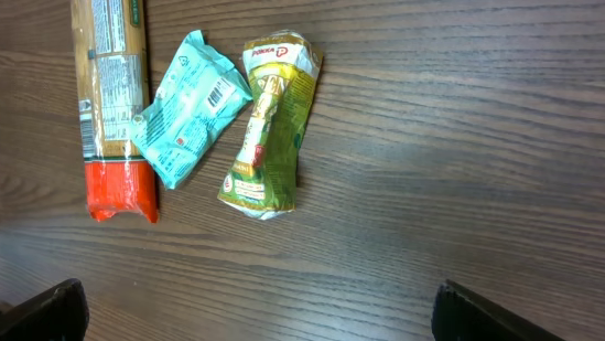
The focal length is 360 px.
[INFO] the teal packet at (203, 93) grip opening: 7 cm
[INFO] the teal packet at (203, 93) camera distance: 31 cm
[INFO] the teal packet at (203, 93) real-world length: 11 cm
